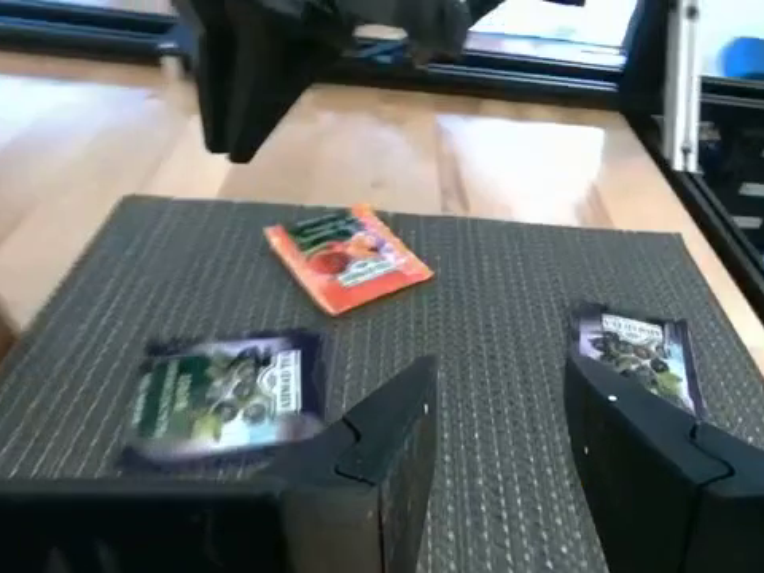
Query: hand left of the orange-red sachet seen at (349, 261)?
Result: nope
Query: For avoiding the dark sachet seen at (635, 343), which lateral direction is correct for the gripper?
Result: left
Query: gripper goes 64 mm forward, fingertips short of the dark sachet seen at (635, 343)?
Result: yep
